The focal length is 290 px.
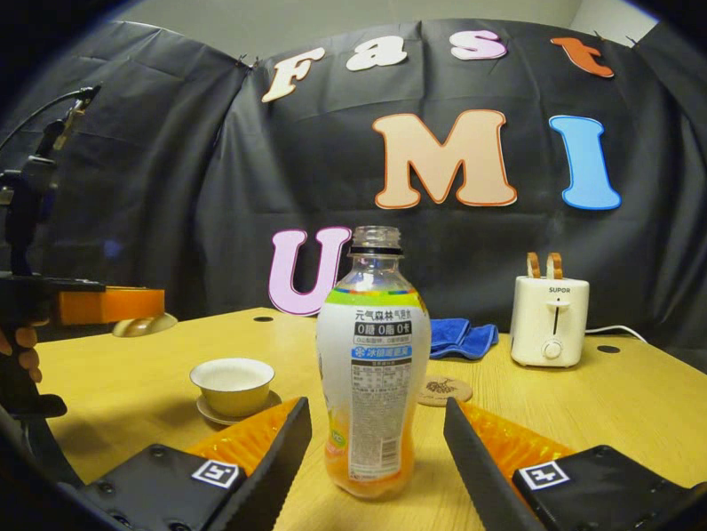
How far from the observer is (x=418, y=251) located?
79.3cm

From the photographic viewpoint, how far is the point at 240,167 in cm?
108.6

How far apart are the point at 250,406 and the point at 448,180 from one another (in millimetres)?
754

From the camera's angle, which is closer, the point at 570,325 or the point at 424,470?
the point at 424,470

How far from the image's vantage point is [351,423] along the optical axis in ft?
0.446

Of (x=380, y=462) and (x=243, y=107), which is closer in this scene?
(x=380, y=462)

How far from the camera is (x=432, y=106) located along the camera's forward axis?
74.2 centimetres

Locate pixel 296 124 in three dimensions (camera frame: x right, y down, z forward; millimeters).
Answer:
(-244, -637, 993)

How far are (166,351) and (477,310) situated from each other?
781mm

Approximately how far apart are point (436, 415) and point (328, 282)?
0.641 metres

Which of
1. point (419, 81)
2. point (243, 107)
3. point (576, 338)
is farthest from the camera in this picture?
point (243, 107)

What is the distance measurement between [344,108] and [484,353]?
0.985 metres

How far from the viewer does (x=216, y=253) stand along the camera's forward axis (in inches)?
39.53

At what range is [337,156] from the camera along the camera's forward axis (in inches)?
35.21

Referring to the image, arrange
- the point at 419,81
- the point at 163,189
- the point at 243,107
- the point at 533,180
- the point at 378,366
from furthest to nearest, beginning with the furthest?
1. the point at 243,107
2. the point at 163,189
3. the point at 419,81
4. the point at 533,180
5. the point at 378,366

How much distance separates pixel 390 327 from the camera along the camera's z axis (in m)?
0.129

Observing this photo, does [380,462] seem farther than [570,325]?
No

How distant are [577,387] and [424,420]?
0.263m

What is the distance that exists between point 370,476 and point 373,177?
84.3 centimetres

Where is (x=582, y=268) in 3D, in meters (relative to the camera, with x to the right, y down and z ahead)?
(0.620, -0.001, 0.587)

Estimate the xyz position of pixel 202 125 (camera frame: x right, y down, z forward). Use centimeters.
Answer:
(-71.1, -72.7, 101.9)

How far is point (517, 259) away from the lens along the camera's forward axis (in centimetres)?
67.7

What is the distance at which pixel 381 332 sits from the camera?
12.7cm
